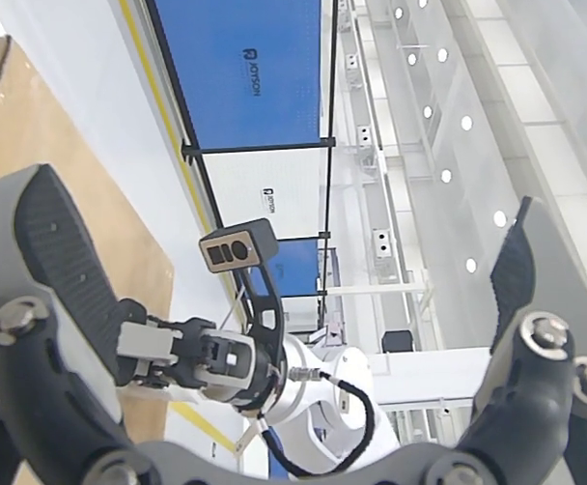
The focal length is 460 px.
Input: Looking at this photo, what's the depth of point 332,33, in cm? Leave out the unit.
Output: 259
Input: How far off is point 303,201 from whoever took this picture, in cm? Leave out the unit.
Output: 399
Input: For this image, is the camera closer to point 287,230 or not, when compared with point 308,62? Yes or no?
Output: no
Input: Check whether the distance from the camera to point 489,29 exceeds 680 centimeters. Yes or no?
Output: no
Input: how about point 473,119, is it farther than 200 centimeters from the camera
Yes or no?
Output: yes
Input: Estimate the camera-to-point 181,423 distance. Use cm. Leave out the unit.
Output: 324
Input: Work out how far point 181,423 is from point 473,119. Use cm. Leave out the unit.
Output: 493
